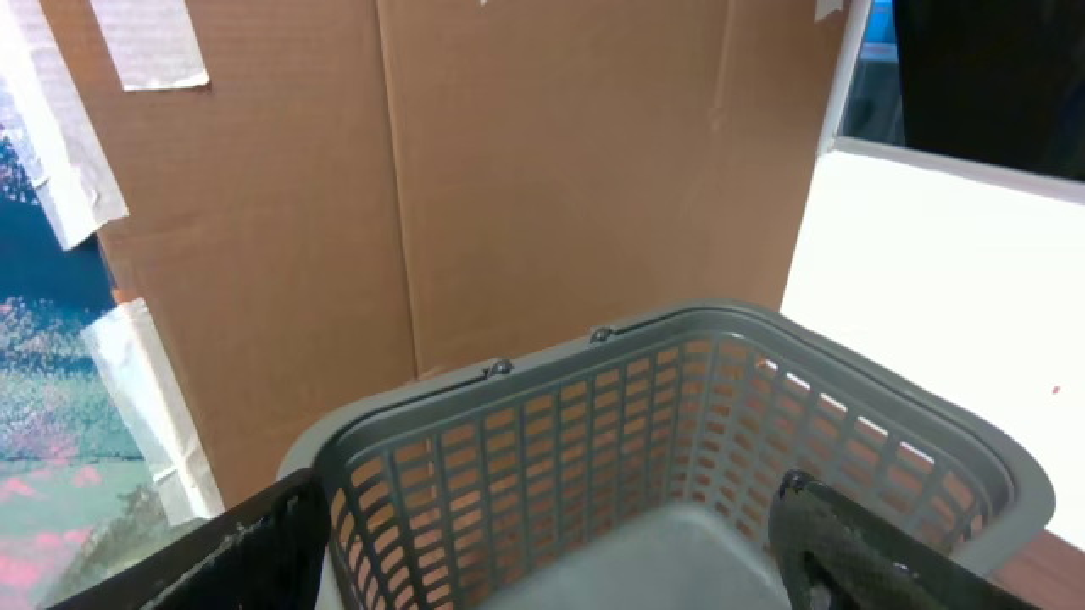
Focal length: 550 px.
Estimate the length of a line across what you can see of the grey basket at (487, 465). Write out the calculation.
Physical size ≈ 45.0 cm
Opposite edges: (321, 472), (994, 428)
Size in pixels = √((994 − 321)² + (472 − 428)²) = 674 px
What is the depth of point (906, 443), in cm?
41.6
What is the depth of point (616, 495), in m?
0.536
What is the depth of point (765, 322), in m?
0.494
